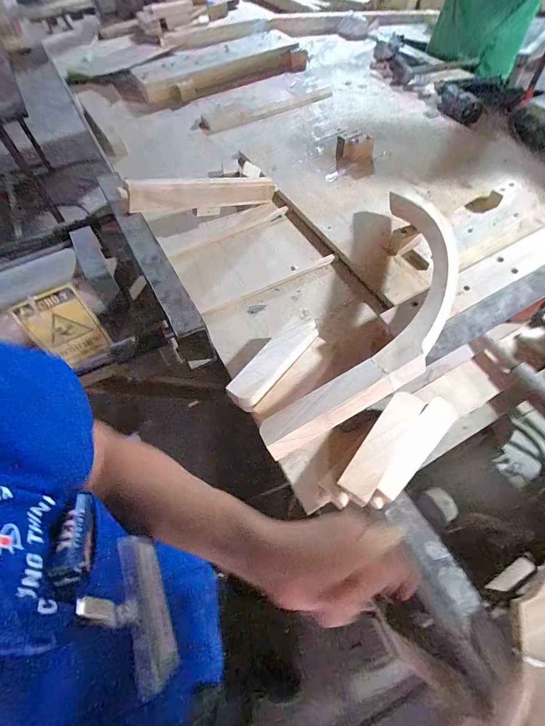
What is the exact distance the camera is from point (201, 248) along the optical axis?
797mm

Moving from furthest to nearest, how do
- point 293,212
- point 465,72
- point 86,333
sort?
point 465,72
point 293,212
point 86,333

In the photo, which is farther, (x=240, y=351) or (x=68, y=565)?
(x=240, y=351)

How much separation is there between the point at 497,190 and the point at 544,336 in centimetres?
34.6

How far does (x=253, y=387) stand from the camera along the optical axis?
1.781 feet

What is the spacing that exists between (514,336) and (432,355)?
0.247 m

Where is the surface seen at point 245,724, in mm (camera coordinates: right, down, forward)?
(-32, 433, 415)

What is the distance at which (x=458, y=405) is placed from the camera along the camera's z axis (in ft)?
1.912

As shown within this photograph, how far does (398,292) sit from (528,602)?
49.8 centimetres

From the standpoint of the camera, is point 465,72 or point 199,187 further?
point 465,72

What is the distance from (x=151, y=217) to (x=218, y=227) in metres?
0.162

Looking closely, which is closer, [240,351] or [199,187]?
[240,351]

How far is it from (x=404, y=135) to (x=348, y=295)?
63.0 centimetres

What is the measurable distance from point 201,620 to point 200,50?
6.371ft

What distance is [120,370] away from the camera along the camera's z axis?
573 mm

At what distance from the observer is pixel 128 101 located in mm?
1241

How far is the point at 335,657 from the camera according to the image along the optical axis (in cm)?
45.3

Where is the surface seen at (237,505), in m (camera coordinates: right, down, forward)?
(-0.031, 0.128, 0.311)

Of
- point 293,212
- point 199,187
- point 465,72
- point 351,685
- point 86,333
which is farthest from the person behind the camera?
point 465,72

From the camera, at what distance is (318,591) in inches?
10.86

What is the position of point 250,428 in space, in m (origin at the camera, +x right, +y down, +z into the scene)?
(-0.037, 0.112, 0.586)

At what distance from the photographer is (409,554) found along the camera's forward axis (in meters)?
0.485

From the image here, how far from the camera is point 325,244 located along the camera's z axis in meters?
0.761
